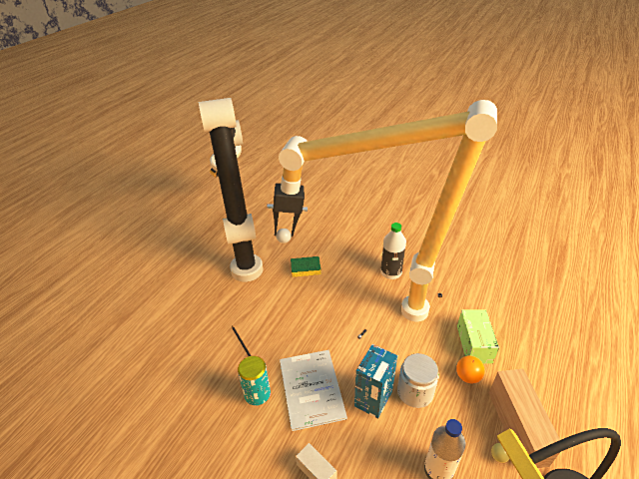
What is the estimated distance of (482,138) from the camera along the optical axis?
883 millimetres

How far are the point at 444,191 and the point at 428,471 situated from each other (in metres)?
0.608

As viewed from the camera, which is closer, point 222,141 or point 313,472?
point 313,472

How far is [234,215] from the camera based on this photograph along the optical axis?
1286 millimetres

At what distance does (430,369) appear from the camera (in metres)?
1.040

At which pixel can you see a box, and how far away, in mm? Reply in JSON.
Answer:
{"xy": [374, 380], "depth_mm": 972}

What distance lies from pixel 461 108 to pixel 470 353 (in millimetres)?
1575

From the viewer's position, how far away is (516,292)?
1355 millimetres

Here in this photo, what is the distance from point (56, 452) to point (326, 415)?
24.68 inches

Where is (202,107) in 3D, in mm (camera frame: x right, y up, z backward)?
(-303, 341, -1151)

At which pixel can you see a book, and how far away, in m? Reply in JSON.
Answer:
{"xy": [312, 390], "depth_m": 1.116}

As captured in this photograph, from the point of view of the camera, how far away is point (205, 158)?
6.588 feet

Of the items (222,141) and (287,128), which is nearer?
(222,141)

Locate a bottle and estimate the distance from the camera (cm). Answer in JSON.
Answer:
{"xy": [445, 451], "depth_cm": 86.4}

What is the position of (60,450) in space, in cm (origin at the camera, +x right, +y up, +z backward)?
(-59.7, -48.6, -102.8)

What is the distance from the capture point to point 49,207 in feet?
5.755

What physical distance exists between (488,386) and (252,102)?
1.912 metres

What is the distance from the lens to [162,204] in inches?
68.90

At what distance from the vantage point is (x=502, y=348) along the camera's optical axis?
1.206 metres

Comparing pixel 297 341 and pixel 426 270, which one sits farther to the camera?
pixel 297 341
